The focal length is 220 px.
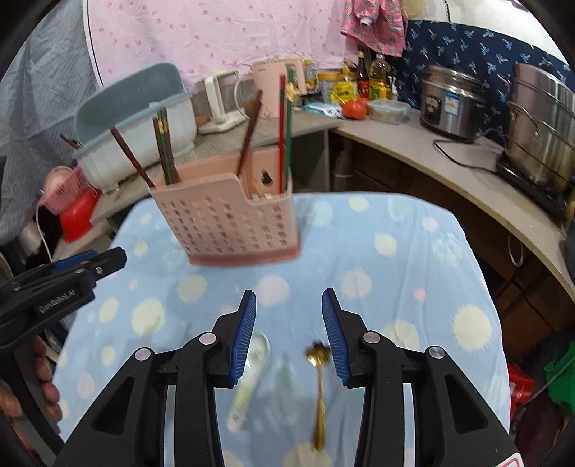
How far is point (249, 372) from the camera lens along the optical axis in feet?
0.682

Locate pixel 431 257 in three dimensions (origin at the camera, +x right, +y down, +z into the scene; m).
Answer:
(0.204, 0.023, 0.273)

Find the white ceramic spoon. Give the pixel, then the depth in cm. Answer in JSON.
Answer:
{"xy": [247, 381], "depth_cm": 20.0}

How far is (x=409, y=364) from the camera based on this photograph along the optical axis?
63mm

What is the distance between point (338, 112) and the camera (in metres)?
0.720

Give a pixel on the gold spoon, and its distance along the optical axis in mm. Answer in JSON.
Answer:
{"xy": [319, 388], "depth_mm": 191}

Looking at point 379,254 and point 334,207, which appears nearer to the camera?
point 379,254

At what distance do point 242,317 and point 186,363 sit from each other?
3.6 cm

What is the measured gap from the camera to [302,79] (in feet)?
2.088

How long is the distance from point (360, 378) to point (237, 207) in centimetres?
22.8

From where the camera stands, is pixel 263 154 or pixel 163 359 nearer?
pixel 163 359

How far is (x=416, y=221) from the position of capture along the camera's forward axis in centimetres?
31.7

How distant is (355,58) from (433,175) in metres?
0.870

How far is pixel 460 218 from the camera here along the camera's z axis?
1.526 ft

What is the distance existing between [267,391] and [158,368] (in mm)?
177

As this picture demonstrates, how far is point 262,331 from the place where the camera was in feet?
0.813

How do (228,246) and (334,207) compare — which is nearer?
(228,246)

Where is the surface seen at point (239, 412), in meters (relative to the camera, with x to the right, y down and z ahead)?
(-0.053, 0.180, 0.181)

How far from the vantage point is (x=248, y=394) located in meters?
0.194
